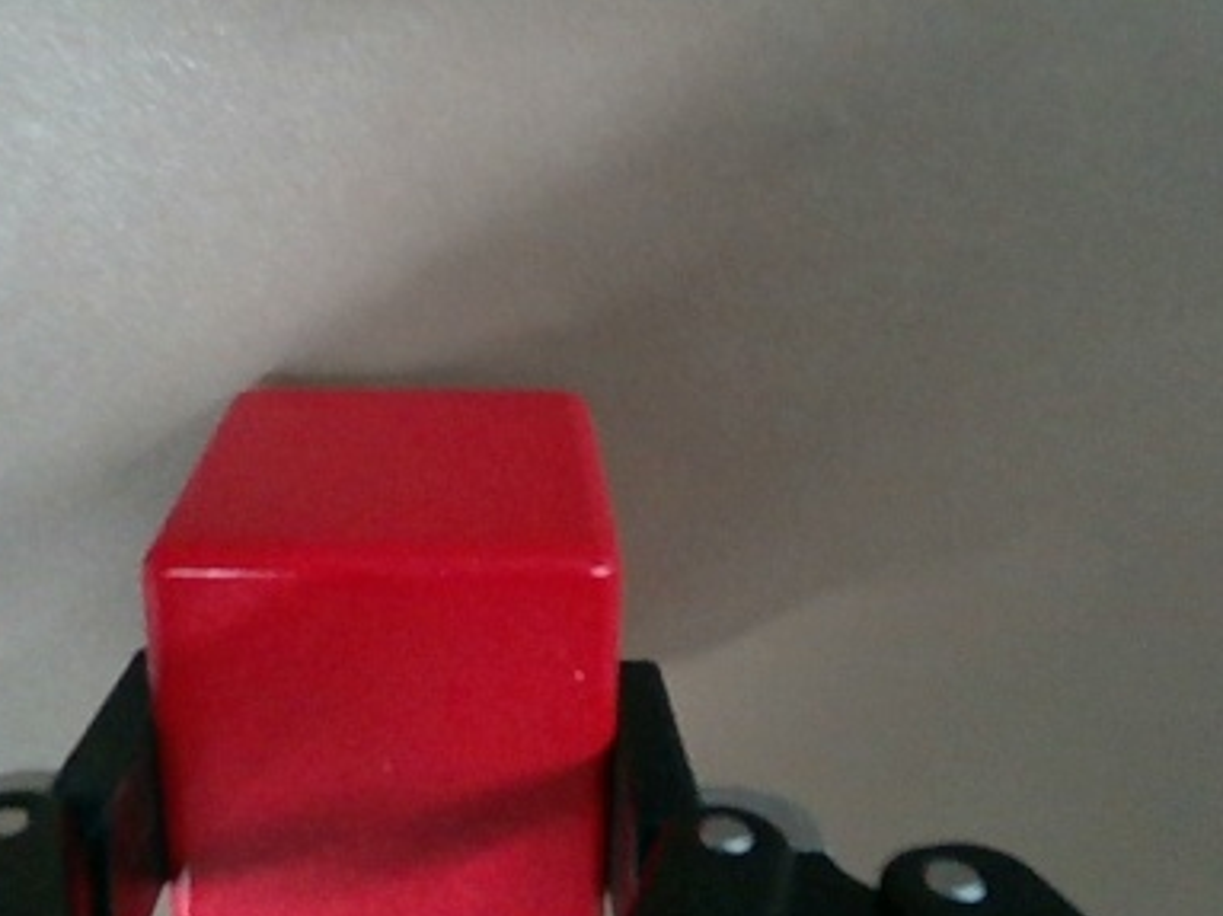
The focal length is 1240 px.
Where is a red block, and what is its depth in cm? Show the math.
Position in the image: (378, 643)
Endpoints: (148, 663), (617, 663)
Span in the image = 617 - 148 = 469 px
Physical span: about 5.1 cm
Depth = focal length * physical span / span in the image = 1240 * 5.1 / 469 = 13.5 cm
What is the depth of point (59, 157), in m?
0.167
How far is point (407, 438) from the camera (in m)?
0.159
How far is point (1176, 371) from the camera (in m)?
0.173
